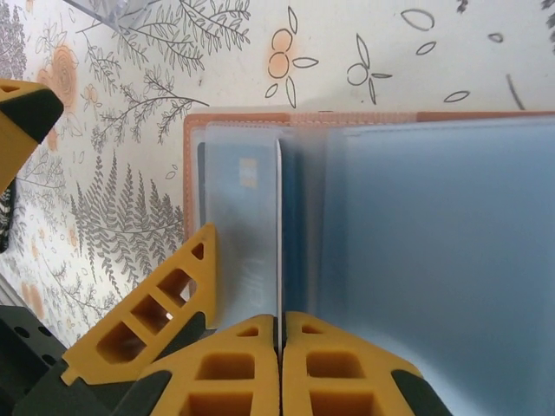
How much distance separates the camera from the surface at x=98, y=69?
Approximately 20.6 centimetres
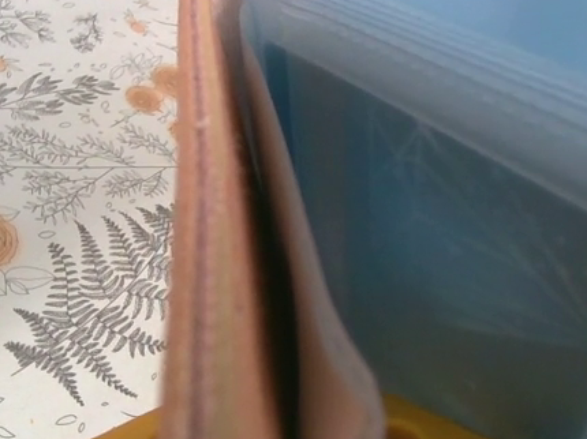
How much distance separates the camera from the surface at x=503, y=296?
Approximately 7.1 centimetres
